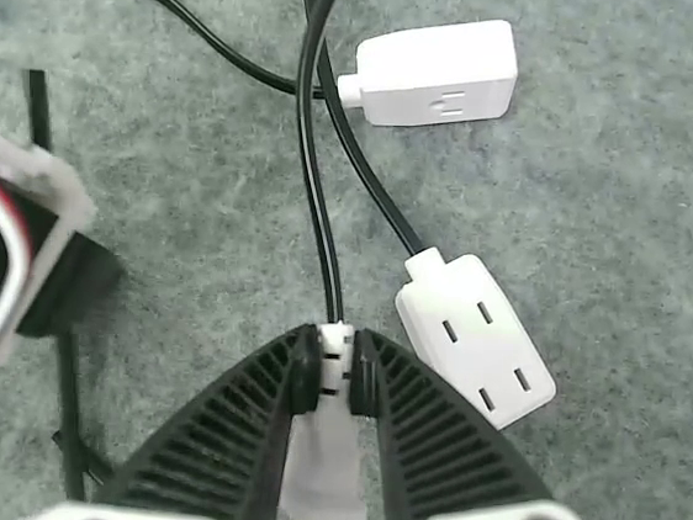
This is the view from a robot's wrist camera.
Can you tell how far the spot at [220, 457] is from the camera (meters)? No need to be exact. 0.09 m
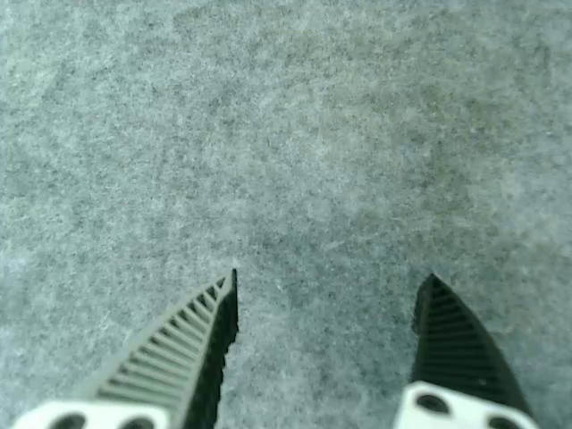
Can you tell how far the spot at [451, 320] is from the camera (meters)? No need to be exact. 0.10 m
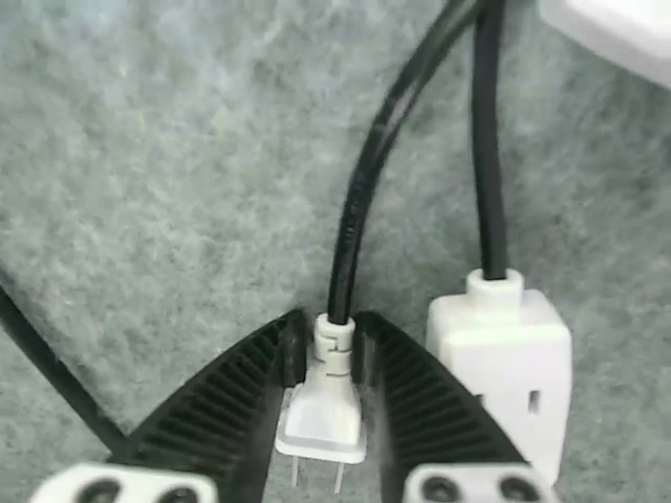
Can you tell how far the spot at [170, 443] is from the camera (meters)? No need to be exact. 0.08 m
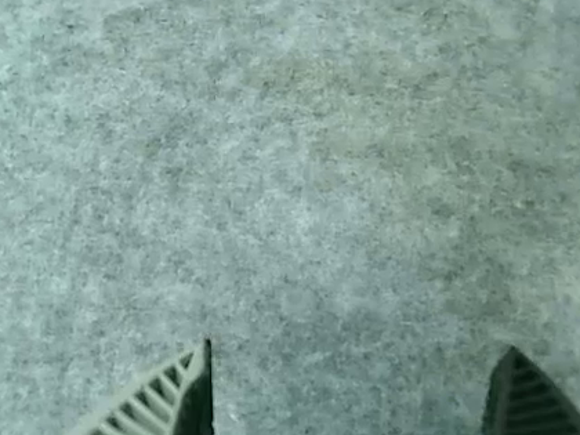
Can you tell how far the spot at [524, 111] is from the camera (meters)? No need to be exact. 0.15 m
